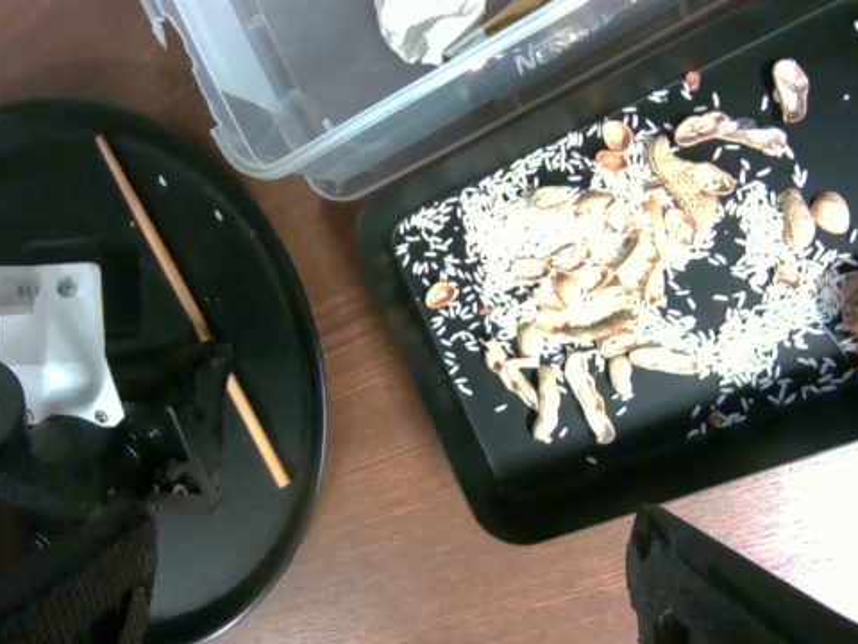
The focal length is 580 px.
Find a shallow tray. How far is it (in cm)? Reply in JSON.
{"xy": [555, 489], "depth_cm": 31.2}
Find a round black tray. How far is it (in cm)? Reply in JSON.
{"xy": [2, 199], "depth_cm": 38.3}
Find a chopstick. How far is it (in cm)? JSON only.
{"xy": [156, 244], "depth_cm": 34.8}
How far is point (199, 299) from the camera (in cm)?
35.3
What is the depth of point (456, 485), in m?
0.33
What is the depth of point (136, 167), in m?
0.35
